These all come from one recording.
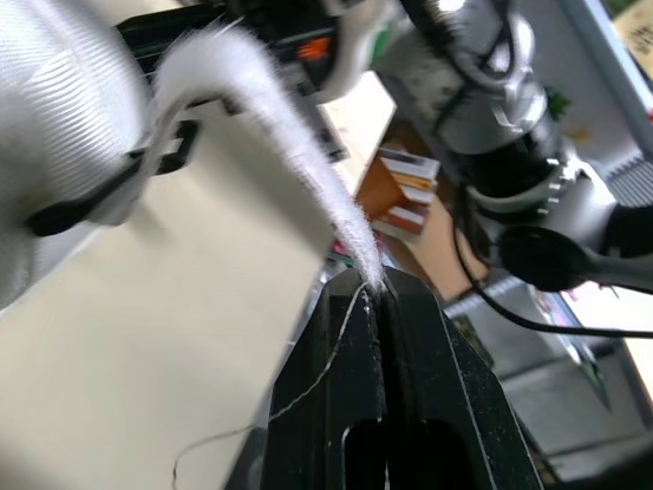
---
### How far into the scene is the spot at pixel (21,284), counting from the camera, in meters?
0.121 m

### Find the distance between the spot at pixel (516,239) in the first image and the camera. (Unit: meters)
0.302 m

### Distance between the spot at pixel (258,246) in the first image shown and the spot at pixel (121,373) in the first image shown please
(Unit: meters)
0.100 m

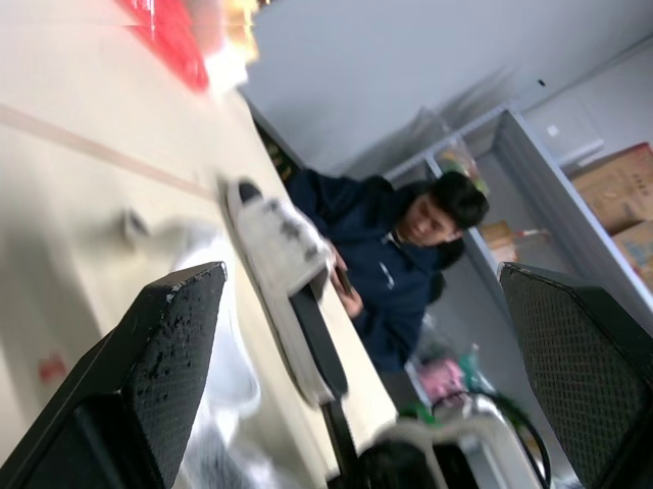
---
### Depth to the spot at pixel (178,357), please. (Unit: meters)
0.072 m

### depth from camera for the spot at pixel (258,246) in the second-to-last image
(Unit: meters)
0.228 m

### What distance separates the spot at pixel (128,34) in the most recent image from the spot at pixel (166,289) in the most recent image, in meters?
0.393 m

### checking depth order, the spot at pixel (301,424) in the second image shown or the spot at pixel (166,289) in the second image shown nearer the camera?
the spot at pixel (166,289) in the second image shown

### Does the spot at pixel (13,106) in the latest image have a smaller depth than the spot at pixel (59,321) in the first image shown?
nope

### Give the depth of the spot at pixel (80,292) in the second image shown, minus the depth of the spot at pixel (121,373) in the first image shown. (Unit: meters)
0.025 m

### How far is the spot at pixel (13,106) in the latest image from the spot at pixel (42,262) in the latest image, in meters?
0.084 m

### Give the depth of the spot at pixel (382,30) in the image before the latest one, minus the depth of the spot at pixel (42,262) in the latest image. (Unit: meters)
0.029 m

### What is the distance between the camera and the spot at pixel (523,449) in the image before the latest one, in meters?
0.058 m

